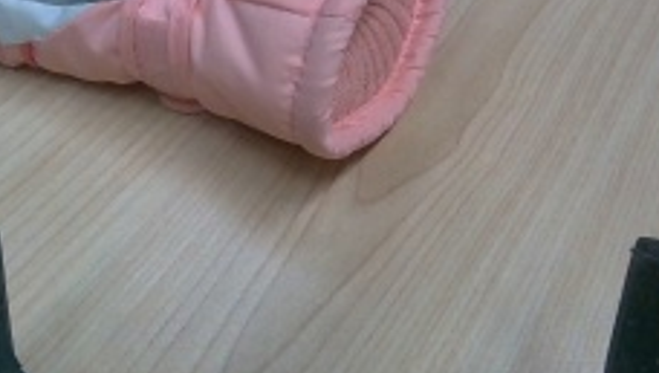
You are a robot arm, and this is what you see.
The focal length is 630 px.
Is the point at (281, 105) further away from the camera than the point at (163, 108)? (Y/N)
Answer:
N
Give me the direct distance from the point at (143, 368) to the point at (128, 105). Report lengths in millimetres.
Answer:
about 85 millimetres
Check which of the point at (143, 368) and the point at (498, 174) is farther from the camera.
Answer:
the point at (498, 174)
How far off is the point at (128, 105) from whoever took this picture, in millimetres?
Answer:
about 180 millimetres
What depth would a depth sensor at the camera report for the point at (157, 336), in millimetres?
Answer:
about 130 millimetres
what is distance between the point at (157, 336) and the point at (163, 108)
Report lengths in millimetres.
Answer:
about 75 millimetres
